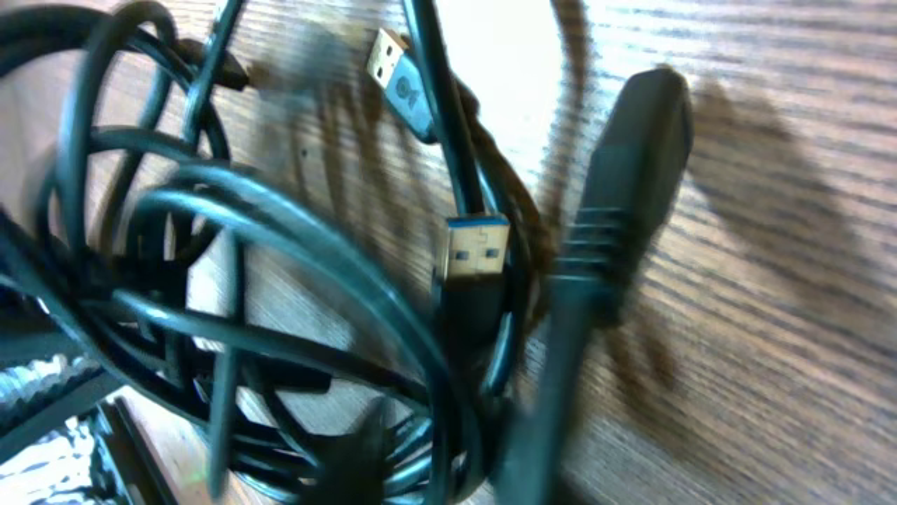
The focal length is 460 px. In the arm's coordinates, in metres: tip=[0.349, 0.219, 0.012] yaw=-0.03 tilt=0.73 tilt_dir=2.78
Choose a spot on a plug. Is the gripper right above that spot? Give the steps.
Plug: at (394, 70)
Going straight down, the gripper lands at: (464, 404)
Offset right in the image ~ -0.036 m
Offset up in the image ~ 0.076 m
Image right, in the arm's axes = (cos(yaw), sin(yaw)) = (cos(-0.03), sin(-0.03)) = (1.000, -0.030)
Image up, in the arm's axes = (-sin(yaw), cos(yaw)) = (0.030, 1.000)
Move = offset right * image right + offset up * image up = -0.036 * (1.000, -0.030) + 0.076 * (0.030, 1.000) = (-0.034, 0.077) m
New position = tip + move = (0.349, 0.219) + (-0.034, 0.077) = (0.315, 0.296) m
Length of the move = sqrt((-0.034)**2 + 0.077**2) = 0.084 m
Lined up (within 0.02 m)? 0.084 >= 0.02, so no
